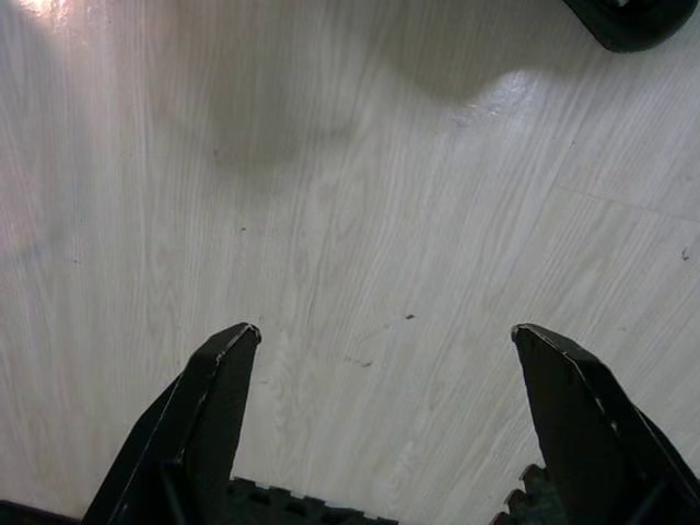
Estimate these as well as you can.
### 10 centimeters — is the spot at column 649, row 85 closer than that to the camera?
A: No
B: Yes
A: No

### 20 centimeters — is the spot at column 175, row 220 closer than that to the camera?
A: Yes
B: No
B: No

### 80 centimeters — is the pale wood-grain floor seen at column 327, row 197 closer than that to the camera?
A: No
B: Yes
B: Yes

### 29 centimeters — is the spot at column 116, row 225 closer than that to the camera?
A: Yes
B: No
B: No

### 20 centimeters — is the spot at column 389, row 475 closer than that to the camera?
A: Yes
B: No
B: No

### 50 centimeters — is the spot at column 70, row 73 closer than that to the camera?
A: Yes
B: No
A: Yes

